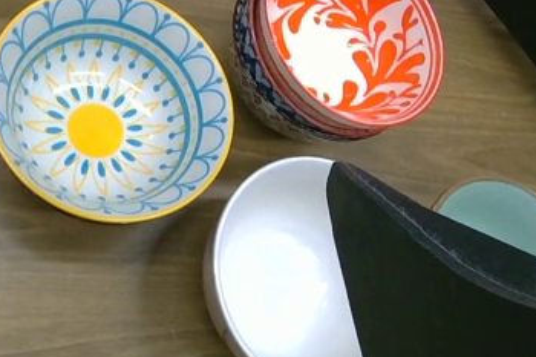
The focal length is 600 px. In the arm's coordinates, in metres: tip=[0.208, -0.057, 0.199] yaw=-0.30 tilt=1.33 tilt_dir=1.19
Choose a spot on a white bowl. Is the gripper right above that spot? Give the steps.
White bowl: at (273, 273)
Spot straight below the gripper: (57, 288)
Gap right in the picture ≈ 0.116 m
Gap up in the picture ≈ 0.011 m
Picture right, in the arm's axes = (cos(yaw), sin(yaw)) = (cos(-0.30), sin(-0.30)) = (0.955, -0.296)
Picture up, in the arm's axes = (-sin(yaw), cos(yaw)) = (0.296, 0.955)
Move = gap right × picture right + gap up × picture up = 0.116 × (0.955, -0.296) + 0.011 × (0.296, 0.955) = (0.114, -0.024) m
Goal = tip + move = (0.208, -0.057) + (0.114, -0.024) = (0.322, -0.081) m
Distance to move = √(0.114² + (-0.024)²) = 0.116 m
Lined up (within 0.02 m)? 0.116 ≥ 0.02, so no
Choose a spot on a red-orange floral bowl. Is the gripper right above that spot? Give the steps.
Red-orange floral bowl: at (351, 34)
Spot straight below the gripper: (57, 288)
Gap right in the picture ≈ 0.160 m
Gap up in the picture ≈ 0.151 m
Picture right, in the arm's axes = (cos(yaw), sin(yaw)) = (cos(-0.30), sin(-0.30)) = (0.955, -0.296)
Picture up, in the arm's axes = (-sin(yaw), cos(yaw)) = (0.296, 0.955)
Move = gap right × picture right + gap up × picture up = 0.160 × (0.955, -0.296) + 0.151 × (0.296, 0.955) = (0.197, 0.097) m
Goal = tip + move = (0.208, -0.057) + (0.197, 0.097) = (0.405, 0.040) m
Distance to move = √(0.197² + 0.097²) = 0.220 m
Lined up (within 0.02 m)? 0.220 ≥ 0.02, so no
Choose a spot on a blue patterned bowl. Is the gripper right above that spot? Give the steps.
Blue patterned bowl: at (109, 108)
Spot straight below the gripper: (57, 288)
Gap right in the picture ≈ 0.017 m
Gap up in the picture ≈ 0.093 m
Picture right, in the arm's axes = (cos(yaw), sin(yaw)) = (cos(-0.30), sin(-0.30)) = (0.955, -0.296)
Picture up, in the arm's axes = (-sin(yaw), cos(yaw)) = (0.296, 0.955)
Move = gap right × picture right + gap up × picture up = 0.017 × (0.955, -0.296) + 0.093 × (0.296, 0.955) = (0.044, 0.084) m
Goal = tip + move = (0.208, -0.057) + (0.044, 0.084) = (0.252, 0.027) m
Distance to move = √(0.044² + 0.084²) = 0.095 m
Lined up (within 0.02 m)? 0.095 ≥ 0.02, so no
